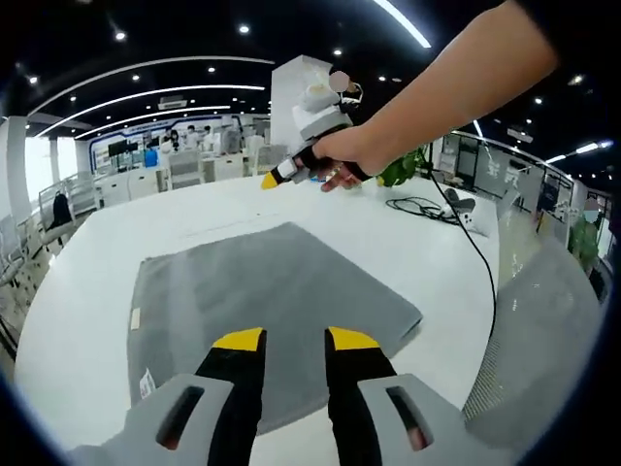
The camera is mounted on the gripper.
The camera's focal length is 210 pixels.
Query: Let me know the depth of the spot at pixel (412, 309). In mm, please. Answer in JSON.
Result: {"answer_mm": 239}
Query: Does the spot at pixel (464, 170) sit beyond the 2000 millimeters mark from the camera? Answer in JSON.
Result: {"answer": true}
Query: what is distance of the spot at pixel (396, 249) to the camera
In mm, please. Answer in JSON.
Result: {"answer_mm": 419}
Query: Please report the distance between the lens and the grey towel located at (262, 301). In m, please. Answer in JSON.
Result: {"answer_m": 0.270}
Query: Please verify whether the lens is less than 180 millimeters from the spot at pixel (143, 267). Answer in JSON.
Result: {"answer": false}
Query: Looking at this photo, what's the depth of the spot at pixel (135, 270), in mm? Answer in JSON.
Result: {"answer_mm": 293}
